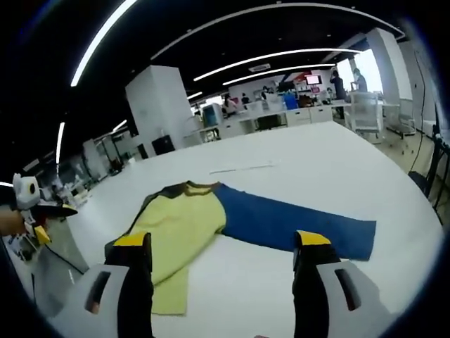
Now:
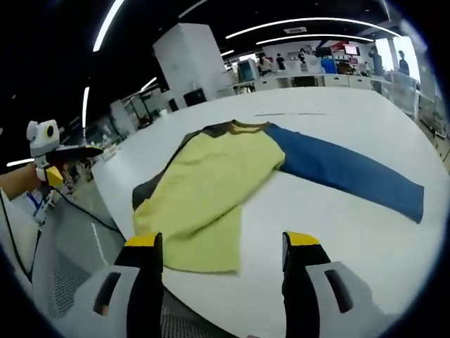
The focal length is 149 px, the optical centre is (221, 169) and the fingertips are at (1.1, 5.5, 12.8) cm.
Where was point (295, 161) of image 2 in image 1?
[235, 224]
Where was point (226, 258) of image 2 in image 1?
[176, 305]
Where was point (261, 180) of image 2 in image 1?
[205, 243]
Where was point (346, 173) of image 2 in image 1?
[283, 230]
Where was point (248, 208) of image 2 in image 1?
[194, 268]
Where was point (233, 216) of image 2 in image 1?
[181, 274]
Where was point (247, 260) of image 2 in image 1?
[193, 305]
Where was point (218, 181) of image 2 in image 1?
[171, 243]
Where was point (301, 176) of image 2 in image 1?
[240, 238]
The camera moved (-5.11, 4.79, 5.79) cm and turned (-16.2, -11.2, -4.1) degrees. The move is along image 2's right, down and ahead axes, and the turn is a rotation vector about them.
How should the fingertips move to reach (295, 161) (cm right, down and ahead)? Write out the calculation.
In image 1: (235, 224)
Lens distortion: too large to triangulate
Estimated depth ≈ 25.2 cm
Right of the camera ≈ 13.7 cm
Down from the camera ≈ -1.4 cm
From the fingertips = (right, down, depth) - fingertips = (13.7, -1.4, 25.2) - (1.1, 5.5, 12.8) = (12.6, -6.9, 12.4) cm
If I closed now, would that point be between the fingertips? no
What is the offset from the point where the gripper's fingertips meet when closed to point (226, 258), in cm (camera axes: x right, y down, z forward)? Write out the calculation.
In image 1: (176, 305)
Lens distortion: too large to triangulate
Estimated depth ≈ 15.5 cm
Right of the camera ≈ 0.6 cm
Down from the camera ≈ 10.6 cm
From the fingertips = (right, down, depth) - fingertips = (0.6, 10.6, 15.5) - (1.1, 5.5, 12.8) = (-0.5, 5.1, 2.7) cm
If I closed now, would that point be between the fingertips? no
